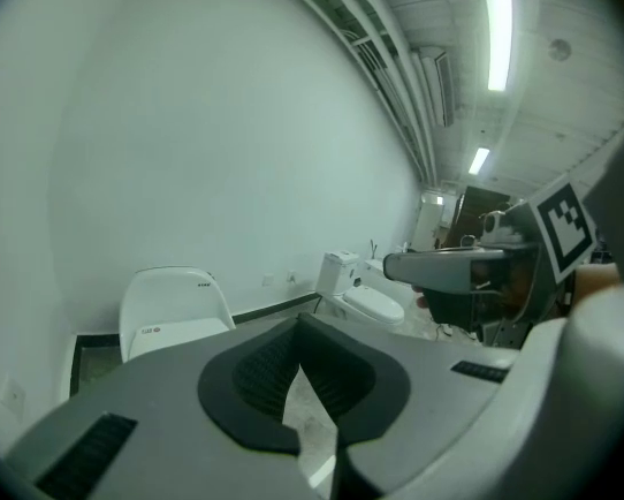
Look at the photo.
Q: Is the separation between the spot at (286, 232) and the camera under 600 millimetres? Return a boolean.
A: False
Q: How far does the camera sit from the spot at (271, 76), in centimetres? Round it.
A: Looks like 71 centimetres.
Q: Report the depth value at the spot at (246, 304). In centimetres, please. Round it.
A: It's about 116 centimetres away.
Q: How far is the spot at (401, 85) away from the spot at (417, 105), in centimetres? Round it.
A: roughly 36 centimetres
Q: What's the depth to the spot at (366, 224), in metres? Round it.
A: 2.13 metres.
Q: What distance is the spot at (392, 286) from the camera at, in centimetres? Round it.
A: Its depth is about 175 centimetres.
